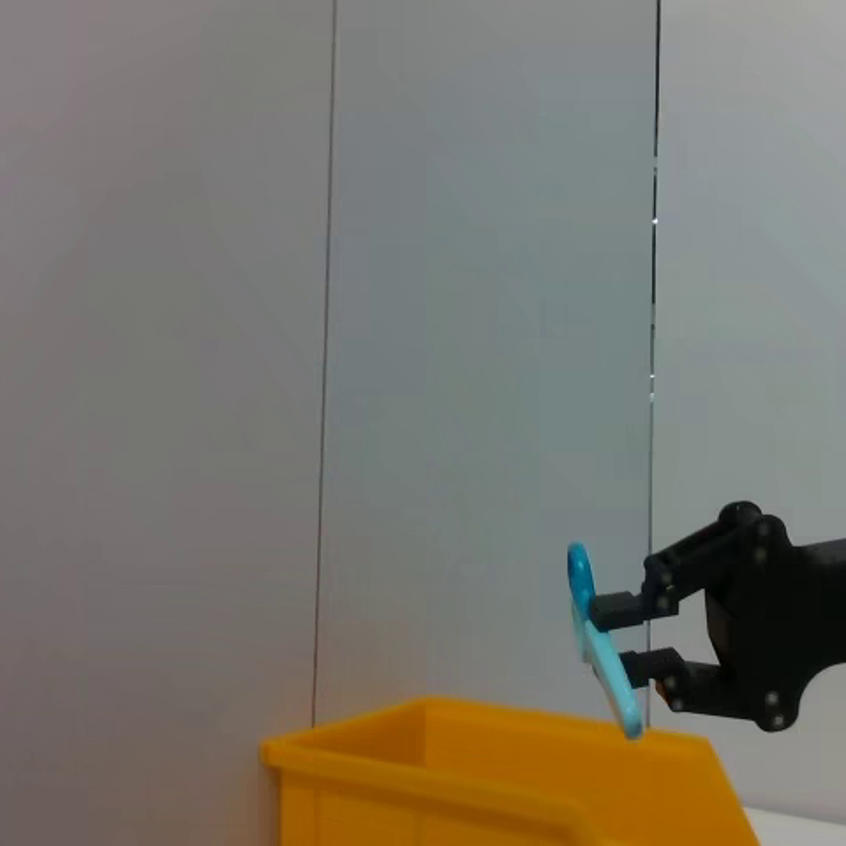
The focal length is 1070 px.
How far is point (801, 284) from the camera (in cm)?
85.6
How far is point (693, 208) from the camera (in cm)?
90.1
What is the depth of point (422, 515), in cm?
65.0
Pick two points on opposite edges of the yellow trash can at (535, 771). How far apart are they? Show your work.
Physical span: about 22.4 cm
Edge pixels: (279, 771), (723, 771)
Apparent span = 723 - 279 = 444 px
